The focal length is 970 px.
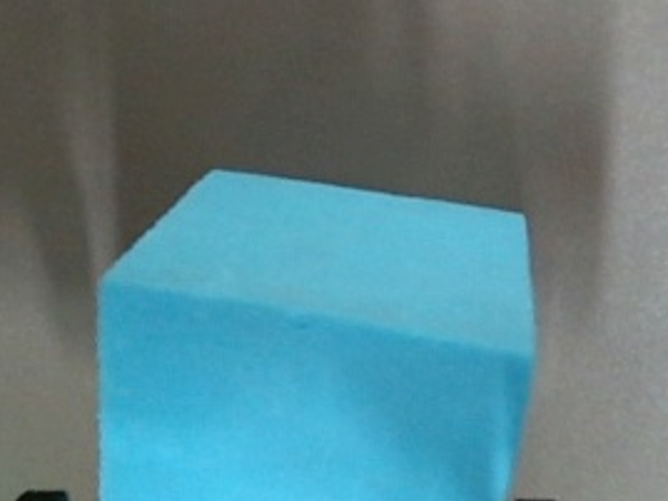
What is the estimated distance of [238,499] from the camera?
0.450 feet

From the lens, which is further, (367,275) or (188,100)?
(188,100)

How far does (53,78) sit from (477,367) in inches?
4.19

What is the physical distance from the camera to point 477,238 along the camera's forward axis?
16.2cm

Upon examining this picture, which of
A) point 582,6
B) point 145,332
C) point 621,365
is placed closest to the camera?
point 145,332

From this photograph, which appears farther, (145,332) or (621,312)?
(621,312)

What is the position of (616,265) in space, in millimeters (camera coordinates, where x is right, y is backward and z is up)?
(53, -180, -3)

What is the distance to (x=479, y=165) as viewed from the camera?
0.584 ft

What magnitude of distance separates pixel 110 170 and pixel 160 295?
0.221ft

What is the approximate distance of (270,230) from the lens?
0.512 feet

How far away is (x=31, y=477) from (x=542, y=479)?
0.113 m

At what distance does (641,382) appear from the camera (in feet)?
0.615

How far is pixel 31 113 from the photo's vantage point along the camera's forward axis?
0.190 meters

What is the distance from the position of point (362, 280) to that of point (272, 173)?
51 millimetres

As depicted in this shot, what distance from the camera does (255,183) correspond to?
0.179m

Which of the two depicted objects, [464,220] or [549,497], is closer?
[464,220]

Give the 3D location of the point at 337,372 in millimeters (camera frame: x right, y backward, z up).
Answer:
(1, -129, -16)

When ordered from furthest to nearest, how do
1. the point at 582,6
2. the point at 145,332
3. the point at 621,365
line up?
1. the point at 621,365
2. the point at 582,6
3. the point at 145,332

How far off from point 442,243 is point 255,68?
50mm

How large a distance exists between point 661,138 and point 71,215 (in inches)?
4.53

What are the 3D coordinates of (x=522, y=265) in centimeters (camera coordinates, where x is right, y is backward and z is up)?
(3.0, -15.3, -0.2)

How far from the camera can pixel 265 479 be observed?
135 millimetres

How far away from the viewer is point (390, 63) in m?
0.174
